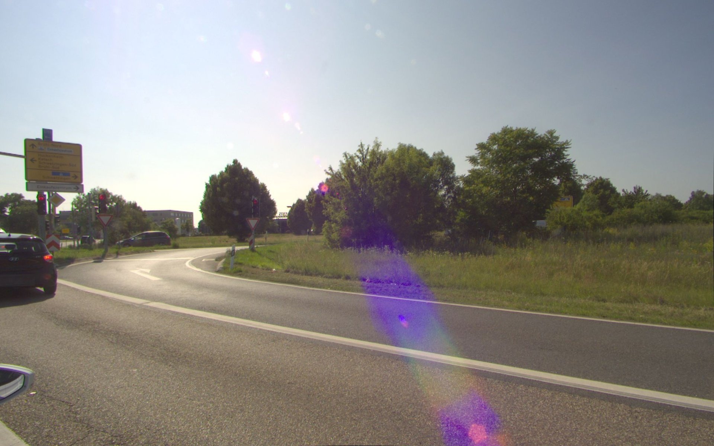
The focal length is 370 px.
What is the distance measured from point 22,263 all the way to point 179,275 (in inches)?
180

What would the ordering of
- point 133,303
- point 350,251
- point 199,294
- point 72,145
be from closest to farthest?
point 133,303 < point 199,294 < point 350,251 < point 72,145

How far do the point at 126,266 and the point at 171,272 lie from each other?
3.95 metres

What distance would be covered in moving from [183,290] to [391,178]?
1546 centimetres

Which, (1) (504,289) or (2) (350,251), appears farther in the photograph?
(2) (350,251)

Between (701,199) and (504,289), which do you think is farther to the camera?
(701,199)

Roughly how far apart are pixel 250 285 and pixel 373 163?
1509 cm

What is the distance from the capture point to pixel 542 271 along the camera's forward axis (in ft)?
37.1

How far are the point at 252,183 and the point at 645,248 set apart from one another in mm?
40841

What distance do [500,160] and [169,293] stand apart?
27.3 meters

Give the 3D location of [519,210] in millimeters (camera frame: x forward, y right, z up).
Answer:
(32485, 14419, 1647)

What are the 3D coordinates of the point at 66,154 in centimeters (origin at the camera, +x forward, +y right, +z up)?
(2108, -1679, 416)

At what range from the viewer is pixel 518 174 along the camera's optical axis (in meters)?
27.7

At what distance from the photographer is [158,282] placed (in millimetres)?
11069

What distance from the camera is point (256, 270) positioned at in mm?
14567

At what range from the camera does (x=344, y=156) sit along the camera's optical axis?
23.8 metres

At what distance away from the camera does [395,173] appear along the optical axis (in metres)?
23.3

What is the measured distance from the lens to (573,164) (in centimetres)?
3004

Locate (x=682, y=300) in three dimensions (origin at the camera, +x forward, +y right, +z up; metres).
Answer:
(7.81, 6.96, -1.46)

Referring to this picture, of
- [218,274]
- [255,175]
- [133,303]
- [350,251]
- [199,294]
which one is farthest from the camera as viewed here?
[255,175]

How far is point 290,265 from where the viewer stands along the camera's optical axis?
1417 centimetres

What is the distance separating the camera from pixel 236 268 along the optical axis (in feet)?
45.4

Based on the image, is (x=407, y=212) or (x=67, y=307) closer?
(x=67, y=307)
